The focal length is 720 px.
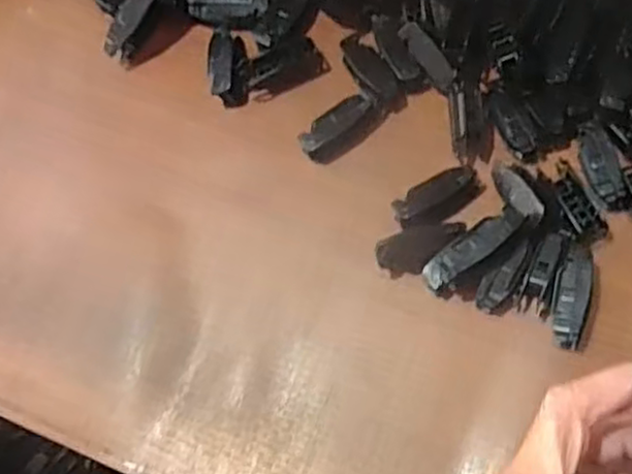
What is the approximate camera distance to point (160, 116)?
44.7cm

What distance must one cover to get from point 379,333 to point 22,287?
0.189 metres

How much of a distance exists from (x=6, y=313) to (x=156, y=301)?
77 mm

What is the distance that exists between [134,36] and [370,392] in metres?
0.255

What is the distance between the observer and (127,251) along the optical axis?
0.404 m

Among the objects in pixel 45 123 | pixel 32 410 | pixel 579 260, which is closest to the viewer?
pixel 579 260

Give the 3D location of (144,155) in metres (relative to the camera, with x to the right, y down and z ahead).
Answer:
(-0.096, -0.048, 0.433)

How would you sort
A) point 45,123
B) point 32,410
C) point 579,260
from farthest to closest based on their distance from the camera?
point 45,123, point 32,410, point 579,260

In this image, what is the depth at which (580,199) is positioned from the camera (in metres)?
0.361

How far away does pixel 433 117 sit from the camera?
16.13 inches

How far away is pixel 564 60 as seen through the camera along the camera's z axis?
354 mm

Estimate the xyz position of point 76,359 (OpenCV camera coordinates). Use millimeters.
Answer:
(-117, 61, 389)

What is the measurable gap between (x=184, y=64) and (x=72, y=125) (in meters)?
0.074

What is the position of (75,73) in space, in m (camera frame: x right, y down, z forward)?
(-0.145, -0.102, 0.470)

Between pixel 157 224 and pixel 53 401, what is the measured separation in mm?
100

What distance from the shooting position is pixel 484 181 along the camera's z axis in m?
0.387

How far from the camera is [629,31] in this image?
34.9 cm

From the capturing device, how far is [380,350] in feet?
1.191

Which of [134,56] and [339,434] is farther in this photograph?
[134,56]

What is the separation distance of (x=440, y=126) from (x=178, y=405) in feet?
0.667

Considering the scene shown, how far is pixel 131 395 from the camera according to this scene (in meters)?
0.379

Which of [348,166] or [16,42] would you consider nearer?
[348,166]

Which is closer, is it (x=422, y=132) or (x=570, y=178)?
(x=570, y=178)
